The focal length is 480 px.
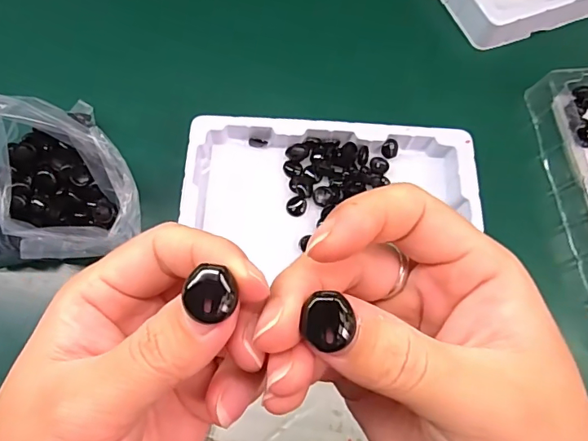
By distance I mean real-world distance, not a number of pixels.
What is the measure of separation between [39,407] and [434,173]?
330 mm

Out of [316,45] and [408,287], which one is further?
[316,45]

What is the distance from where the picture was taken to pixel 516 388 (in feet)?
0.45

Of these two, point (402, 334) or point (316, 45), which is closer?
point (402, 334)

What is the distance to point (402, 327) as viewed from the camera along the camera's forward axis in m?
0.14

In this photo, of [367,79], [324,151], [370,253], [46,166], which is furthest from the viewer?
[367,79]

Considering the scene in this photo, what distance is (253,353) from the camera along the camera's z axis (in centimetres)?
13.7

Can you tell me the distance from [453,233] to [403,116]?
328mm

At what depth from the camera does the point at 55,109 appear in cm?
29.8

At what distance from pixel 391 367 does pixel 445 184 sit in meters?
0.28

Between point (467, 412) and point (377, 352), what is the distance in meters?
0.03

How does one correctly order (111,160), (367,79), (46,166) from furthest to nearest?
(367,79) → (46,166) → (111,160)

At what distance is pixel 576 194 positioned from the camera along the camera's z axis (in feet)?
1.31

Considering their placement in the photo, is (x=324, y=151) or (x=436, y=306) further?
(x=324, y=151)

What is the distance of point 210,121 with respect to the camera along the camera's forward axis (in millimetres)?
366

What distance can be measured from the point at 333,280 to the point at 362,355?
0.02m

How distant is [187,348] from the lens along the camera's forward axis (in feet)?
0.43

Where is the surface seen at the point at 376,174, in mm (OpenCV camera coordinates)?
(62, -37, 382)

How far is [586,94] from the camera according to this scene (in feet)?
1.38

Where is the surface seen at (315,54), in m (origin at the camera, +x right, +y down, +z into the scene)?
(0.020, -0.167, 0.470)

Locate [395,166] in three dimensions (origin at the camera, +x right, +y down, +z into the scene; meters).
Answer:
(0.078, -0.044, 0.386)

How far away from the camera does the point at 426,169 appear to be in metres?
0.39

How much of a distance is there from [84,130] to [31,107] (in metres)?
0.04
